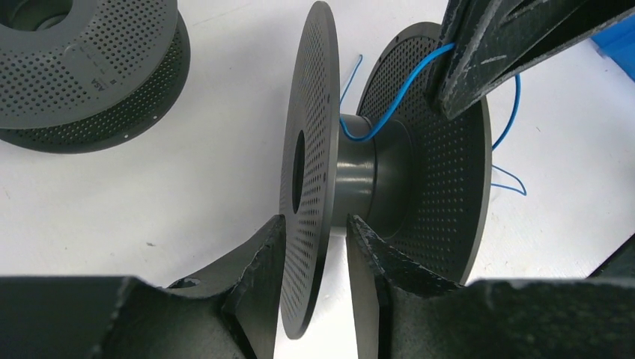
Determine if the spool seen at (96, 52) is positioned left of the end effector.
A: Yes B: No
A
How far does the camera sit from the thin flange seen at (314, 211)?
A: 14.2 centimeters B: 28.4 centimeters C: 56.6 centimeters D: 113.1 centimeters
A
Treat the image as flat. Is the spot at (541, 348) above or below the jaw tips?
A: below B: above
A
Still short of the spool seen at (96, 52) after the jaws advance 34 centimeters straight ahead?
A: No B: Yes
A
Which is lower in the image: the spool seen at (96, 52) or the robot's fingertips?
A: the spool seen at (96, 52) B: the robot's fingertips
B
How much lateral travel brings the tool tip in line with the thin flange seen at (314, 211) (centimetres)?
Left 0.2 centimeters
